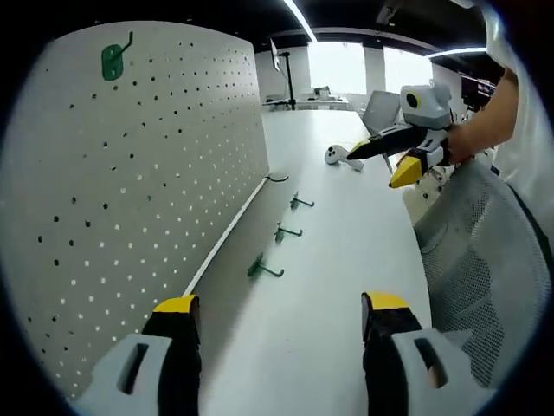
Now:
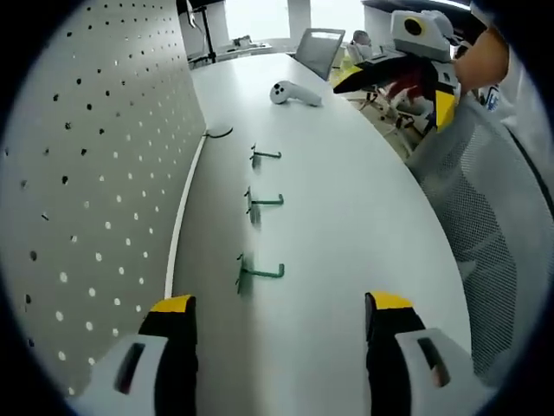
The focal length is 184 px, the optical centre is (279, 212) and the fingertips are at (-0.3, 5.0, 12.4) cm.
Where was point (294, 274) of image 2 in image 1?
[292, 277]
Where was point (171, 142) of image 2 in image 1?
[231, 170]
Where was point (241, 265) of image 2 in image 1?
[256, 260]
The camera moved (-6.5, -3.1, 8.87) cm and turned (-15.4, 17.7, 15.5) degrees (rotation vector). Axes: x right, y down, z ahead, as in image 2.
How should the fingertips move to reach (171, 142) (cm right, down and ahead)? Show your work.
Match in image 1: (231, 170)
Lens distortion: too large to triangulate
Depth by eye ≈ 19.9 cm
Right of the camera ≈ -14.2 cm
Down from the camera ≈ -9.1 cm
Offset = (right, down, depth) − fingertips = (-14.2, -9.1, 19.9) − (-0.3, 5.0, 12.4) = (-13.9, -14.1, 7.5) cm
Would the fingertips close on that exact spot? no
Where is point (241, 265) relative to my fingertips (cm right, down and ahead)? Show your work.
Match in image 1: (256, 260)
Lens distortion: small
With the camera's turn undone = (256, 260) rotated by (15.4, -17.7, -15.5) degrees = (205, 224)
Disparity in y = 224 − 265 = -41 px
Pixels from centre = 224 − 212 = 12 px
Depth = (focal length × move down − pixels from centre × move ahead) / disparity = (184 × (-3.1) − 12 × 8.87) / (-41) = (-570.4 − 106.44) / (-41) = -676.84 / (-41) = 16.5 cm
Right of the camera ≈ -3.6 cm
Down from the camera ≈ 5.0 cm
Offset = (right, down, depth) − fingertips = (-3.6, 5.0, 16.5) − (-0.3, 5.0, 12.4) = (-3.3, 0.0, 4.1) cm
Would the fingertips close on that exact spot? no
